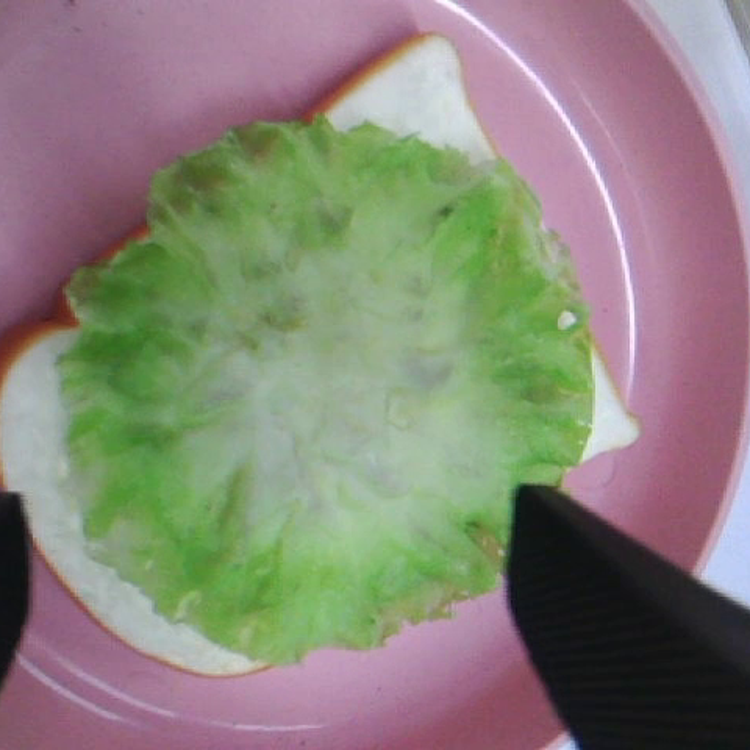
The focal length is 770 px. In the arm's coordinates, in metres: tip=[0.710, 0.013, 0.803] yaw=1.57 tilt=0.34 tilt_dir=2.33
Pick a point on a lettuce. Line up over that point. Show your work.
Lettuce: pixel (321, 374)
Going straight down, the gripper lands at: (215, 469)
Offset right in the image ≈ 0.023 m
Offset up in the image ≈ 0.020 m
Image right, in the arm's axes = (cos(yaw), sin(yaw)) = (cos(1.57), sin(1.57)) = (0.001, 1.000)
Image up, in the arm's axes = (-sin(yaw), cos(yaw)) = (-1.000, 0.001)
Move = offset right · image right + offset up · image up = 0.023 · (0.001, 1.000) + 0.020 · (-1.000, 0.001) = (-0.020, 0.023) m
Target = tip + move = (0.710, 0.013) + (-0.020, 0.023) = (0.690, 0.036) m
Length of the move = √((-0.020)² + 0.023²) = 0.030 m
Lined up before the move (within 0.02 m)? 0.030 ≥ 0.02, so no
